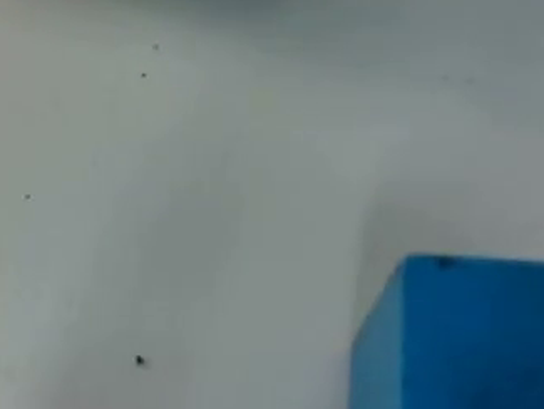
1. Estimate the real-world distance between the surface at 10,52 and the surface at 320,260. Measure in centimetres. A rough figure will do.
Straight line: 7 cm.
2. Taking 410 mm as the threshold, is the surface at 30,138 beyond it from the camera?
No.
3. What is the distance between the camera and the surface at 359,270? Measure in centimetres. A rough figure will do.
Estimated at 17 cm.
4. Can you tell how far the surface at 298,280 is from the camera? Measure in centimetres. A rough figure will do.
Estimated at 17 cm.
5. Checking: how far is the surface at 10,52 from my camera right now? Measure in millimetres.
Looks like 181 mm.
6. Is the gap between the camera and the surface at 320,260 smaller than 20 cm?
Yes.
